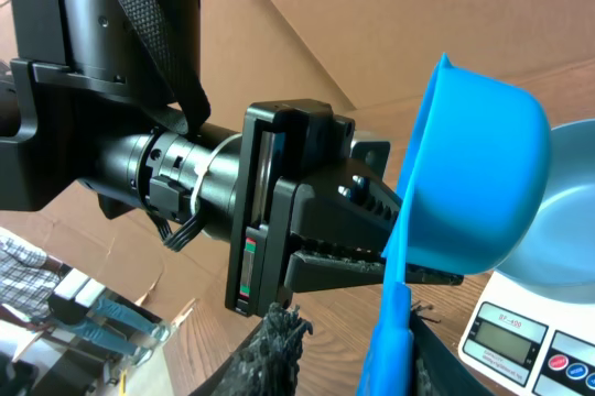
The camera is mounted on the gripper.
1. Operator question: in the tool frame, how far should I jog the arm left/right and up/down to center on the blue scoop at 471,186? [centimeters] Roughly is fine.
4 centimeters right, 3 centimeters up.
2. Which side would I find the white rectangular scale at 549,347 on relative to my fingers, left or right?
Right.
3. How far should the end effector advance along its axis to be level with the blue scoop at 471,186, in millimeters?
28 millimeters.
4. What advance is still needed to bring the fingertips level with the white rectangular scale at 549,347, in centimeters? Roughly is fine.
15 centimeters.
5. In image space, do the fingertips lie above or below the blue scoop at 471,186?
Below.
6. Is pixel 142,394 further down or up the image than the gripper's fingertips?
Down.
